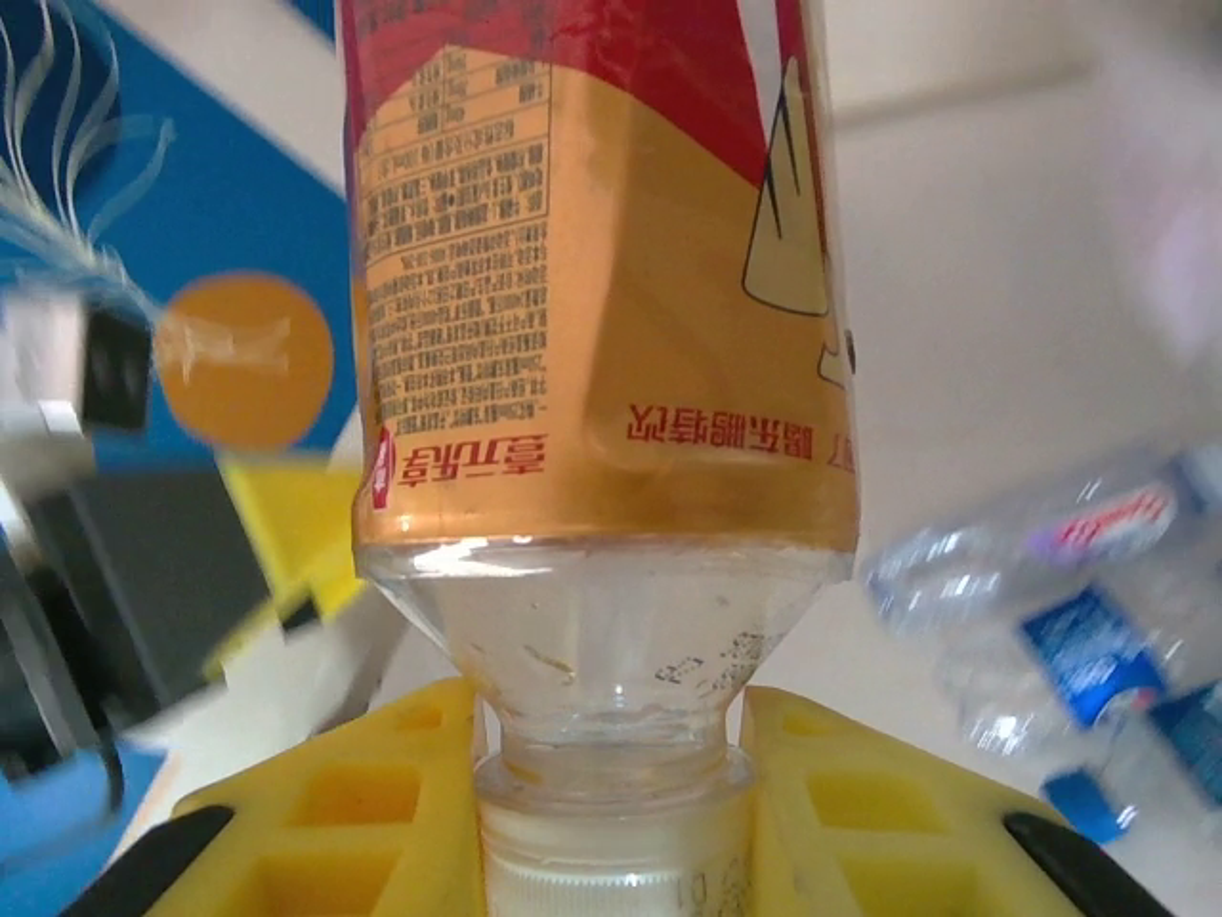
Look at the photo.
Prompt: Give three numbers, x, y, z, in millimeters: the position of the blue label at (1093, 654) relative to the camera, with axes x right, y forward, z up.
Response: [215, 329, -87]

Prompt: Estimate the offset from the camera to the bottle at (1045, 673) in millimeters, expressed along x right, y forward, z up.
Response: [198, 337, -97]

